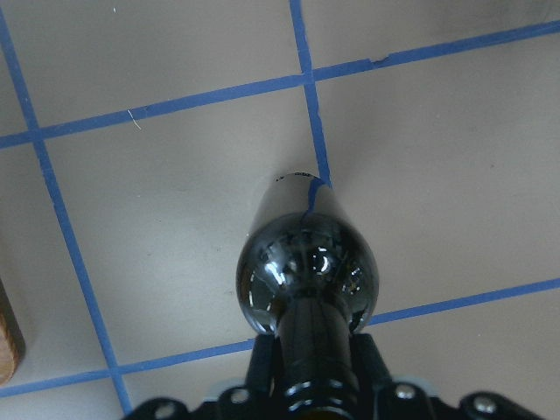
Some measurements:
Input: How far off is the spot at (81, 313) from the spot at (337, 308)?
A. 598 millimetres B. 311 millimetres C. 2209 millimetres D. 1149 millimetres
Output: B
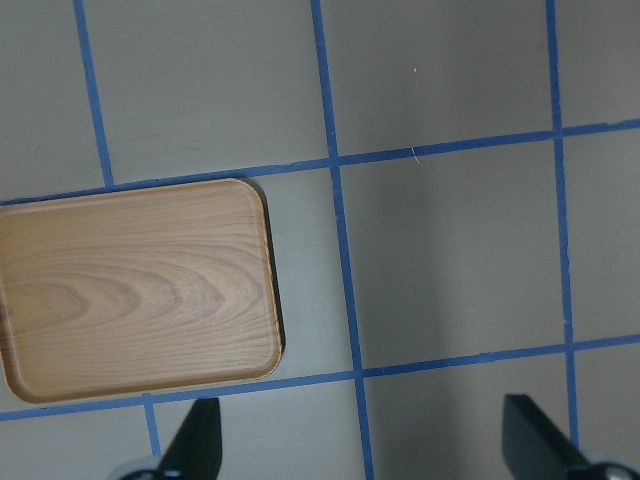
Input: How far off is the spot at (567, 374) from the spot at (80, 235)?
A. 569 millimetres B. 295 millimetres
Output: A
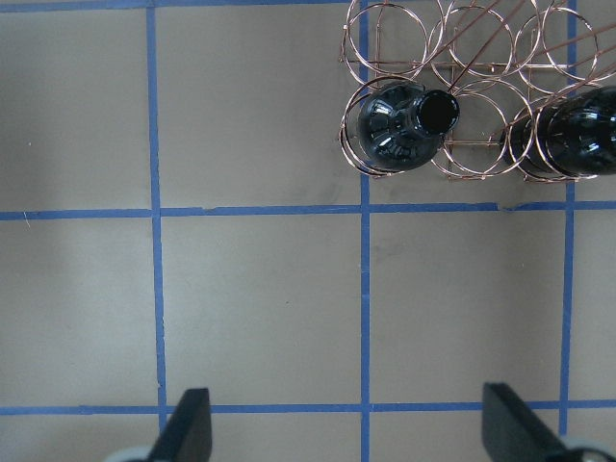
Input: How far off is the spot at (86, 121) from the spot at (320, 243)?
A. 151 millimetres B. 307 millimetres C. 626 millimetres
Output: B
